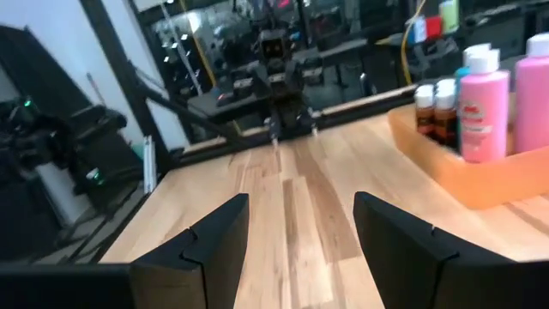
Say the move that gets the fingers lined up with the tall pink paint bottle near (485, 85).
Correction is 24 centimeters right and 2 centimeters up.
How much more forward travel do the fingers need to be level with the tall pink paint bottle near (485, 85)?
I'd say 25 centimeters.
